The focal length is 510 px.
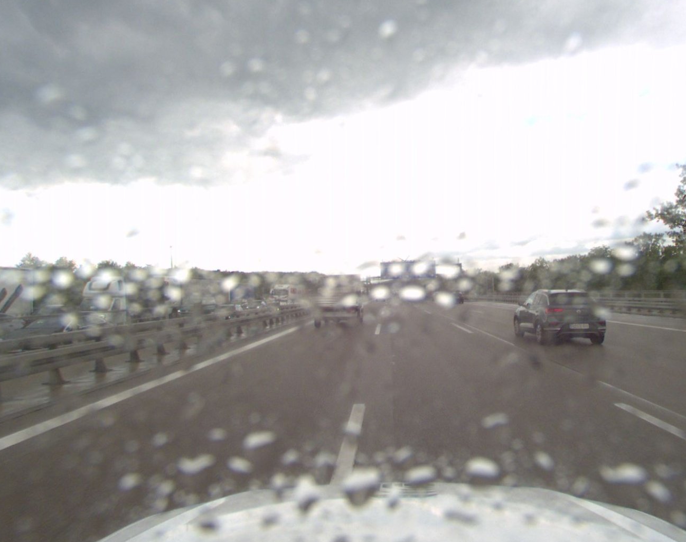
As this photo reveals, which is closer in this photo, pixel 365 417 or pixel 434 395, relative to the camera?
pixel 365 417

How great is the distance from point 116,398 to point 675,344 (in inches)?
524

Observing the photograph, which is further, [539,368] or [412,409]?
[539,368]

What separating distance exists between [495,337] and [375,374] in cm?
785

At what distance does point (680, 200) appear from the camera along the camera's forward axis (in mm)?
41503

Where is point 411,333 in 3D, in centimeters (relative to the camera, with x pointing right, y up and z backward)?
(256, -226, -1839)

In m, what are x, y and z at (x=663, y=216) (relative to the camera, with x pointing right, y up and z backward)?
(28.52, 4.69, -43.29)

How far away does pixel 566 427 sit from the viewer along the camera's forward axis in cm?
543

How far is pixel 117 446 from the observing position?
5.29m

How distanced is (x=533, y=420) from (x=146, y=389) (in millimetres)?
6123

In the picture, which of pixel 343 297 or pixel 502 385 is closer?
pixel 502 385

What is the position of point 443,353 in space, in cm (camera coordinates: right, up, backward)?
(251, -200, -1228)

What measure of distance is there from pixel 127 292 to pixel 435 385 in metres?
27.2

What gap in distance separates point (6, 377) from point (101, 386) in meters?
1.41

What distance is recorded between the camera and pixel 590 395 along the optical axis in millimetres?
6920

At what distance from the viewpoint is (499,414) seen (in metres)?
6.06

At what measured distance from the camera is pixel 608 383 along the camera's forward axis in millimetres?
7733

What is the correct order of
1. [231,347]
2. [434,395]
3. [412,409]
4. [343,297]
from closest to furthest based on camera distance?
1. [412,409]
2. [434,395]
3. [231,347]
4. [343,297]

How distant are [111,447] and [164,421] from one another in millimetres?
975

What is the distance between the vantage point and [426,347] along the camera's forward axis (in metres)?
13.8

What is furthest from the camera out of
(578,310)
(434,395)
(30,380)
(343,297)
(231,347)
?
(343,297)

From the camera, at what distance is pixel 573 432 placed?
521cm

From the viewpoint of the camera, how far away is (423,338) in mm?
16188
